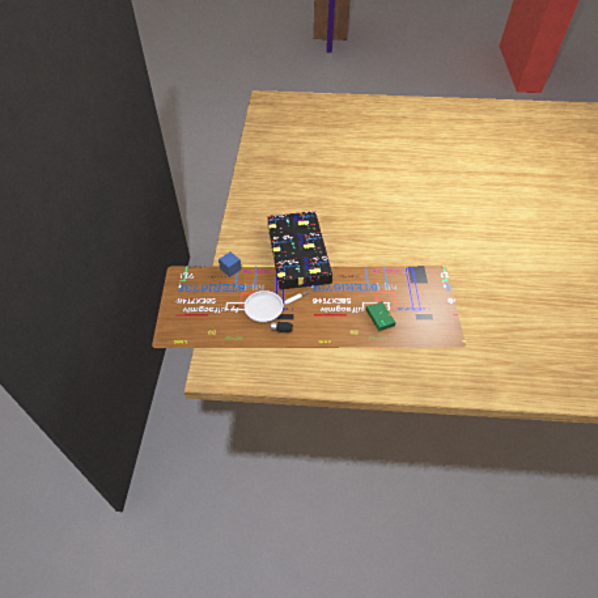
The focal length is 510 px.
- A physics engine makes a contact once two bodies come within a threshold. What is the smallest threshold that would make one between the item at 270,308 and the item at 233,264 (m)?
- ~0.08 metres
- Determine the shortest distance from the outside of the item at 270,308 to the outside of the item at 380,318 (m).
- ~0.17 metres
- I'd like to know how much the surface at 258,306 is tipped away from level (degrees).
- ~0°
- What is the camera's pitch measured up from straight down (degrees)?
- ~39°
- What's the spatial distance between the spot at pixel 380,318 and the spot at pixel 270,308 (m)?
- ~0.22 metres
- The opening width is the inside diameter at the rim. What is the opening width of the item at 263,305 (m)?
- ~0.07 metres
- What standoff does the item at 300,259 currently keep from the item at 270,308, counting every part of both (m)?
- ~0.02 metres
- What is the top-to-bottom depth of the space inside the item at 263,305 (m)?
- ~0.01 metres
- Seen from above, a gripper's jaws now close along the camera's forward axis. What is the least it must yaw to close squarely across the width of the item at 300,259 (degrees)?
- ~81°
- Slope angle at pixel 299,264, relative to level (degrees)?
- ~0°
